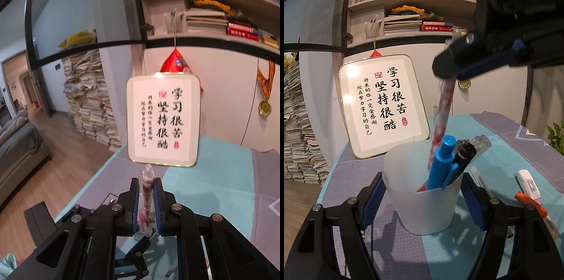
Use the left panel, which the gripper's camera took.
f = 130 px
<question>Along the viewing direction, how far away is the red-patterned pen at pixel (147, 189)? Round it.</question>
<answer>11 centimeters</answer>
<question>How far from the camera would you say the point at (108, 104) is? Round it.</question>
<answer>97 centimeters</answer>
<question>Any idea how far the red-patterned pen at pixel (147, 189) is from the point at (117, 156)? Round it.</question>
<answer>30 centimeters</answer>
